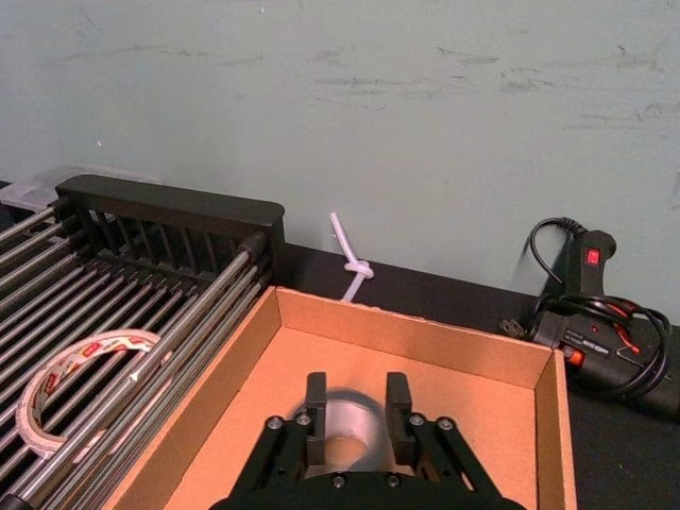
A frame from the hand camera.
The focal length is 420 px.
- excess range of the point at (131, 27) relative to the silver tape located at (350, 435): 0.120 m
- excess range of the point at (492, 133) relative to the point at (121, 448): 0.104 m
- excess range of the point at (79, 94) relative to the point at (244, 36): 0.108 m
- distance from the point at (79, 94) to the point at (492, 133): 0.422 m
- the point at (211, 260) depth (from camera): 0.337 m
- the point at (316, 37) z-depth: 0.313 m
